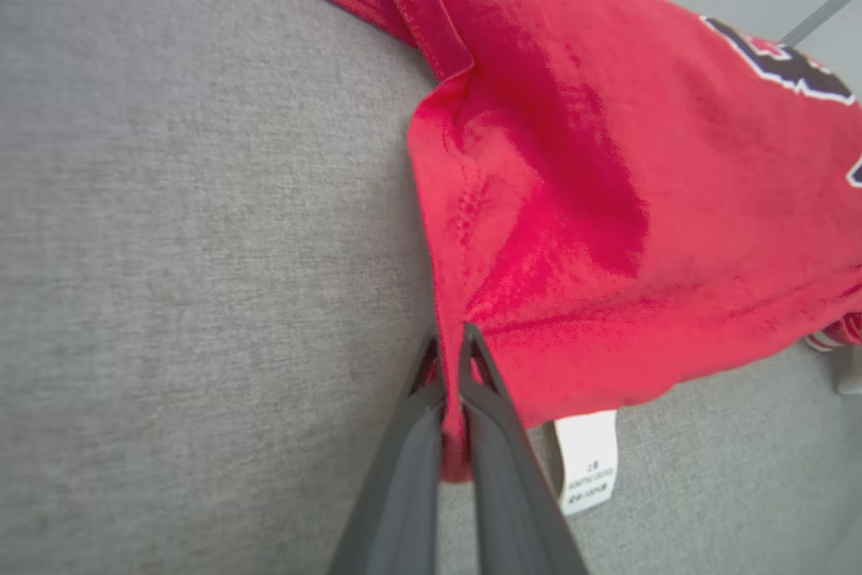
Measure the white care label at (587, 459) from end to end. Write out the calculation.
True span: about 2.8 cm
Opposite edges: (585, 414), (590, 507)
Span in pixels = sqrt((590 - 585)^2 + (507 - 414)^2) = 93 px
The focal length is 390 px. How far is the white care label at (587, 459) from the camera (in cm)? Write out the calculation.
Depth = focal length * true span / span in pixels = 390 * 2.8 / 93 = 11.7 cm
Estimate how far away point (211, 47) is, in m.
0.12
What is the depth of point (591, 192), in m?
0.13
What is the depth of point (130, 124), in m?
0.10
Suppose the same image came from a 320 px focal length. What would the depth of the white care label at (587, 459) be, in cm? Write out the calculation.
Depth = focal length * true span / span in pixels = 320 * 2.8 / 93 = 9.6 cm
